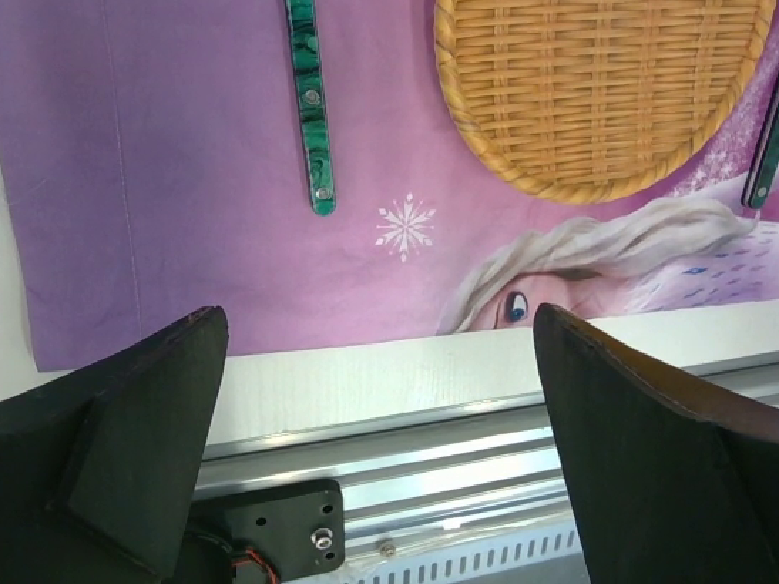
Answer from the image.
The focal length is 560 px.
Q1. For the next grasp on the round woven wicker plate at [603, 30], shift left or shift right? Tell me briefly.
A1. Right for the round woven wicker plate.

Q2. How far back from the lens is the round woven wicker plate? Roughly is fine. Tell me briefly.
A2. 11 in or so.

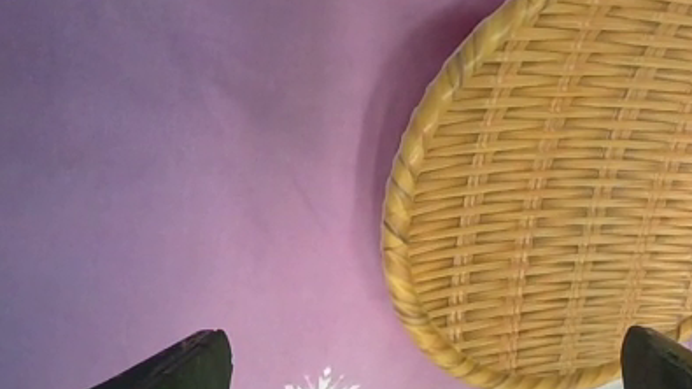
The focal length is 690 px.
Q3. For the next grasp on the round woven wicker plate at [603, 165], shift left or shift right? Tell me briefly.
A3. Right for the round woven wicker plate.

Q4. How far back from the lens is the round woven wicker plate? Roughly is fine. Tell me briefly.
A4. 10 in or so.

